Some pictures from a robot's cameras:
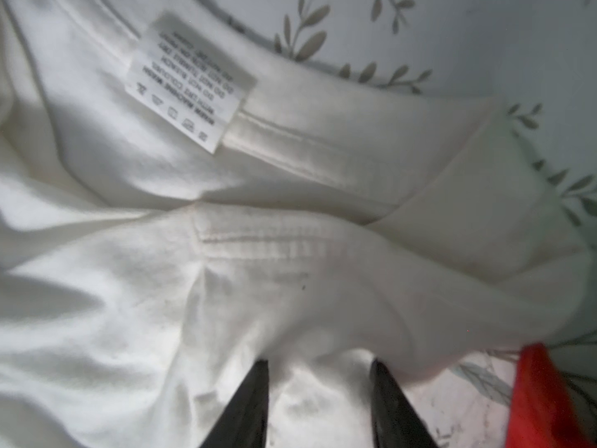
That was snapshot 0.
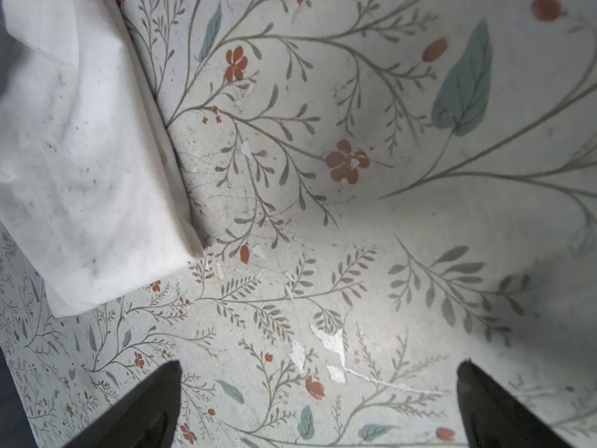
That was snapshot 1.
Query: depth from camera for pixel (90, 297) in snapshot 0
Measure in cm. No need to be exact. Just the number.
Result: 9
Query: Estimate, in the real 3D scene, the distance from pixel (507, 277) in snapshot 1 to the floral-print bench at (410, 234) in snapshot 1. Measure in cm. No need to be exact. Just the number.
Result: 4
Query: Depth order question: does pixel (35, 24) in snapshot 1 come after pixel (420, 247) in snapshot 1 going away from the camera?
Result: Yes.
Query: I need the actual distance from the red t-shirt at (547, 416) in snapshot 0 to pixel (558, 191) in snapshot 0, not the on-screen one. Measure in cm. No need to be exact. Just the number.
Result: 6
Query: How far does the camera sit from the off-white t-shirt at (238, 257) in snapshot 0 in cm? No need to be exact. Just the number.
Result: 9
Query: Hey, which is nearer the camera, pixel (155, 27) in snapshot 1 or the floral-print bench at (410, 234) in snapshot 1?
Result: floral-print bench at (410, 234) in snapshot 1
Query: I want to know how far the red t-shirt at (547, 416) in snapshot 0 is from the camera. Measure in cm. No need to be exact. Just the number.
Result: 7
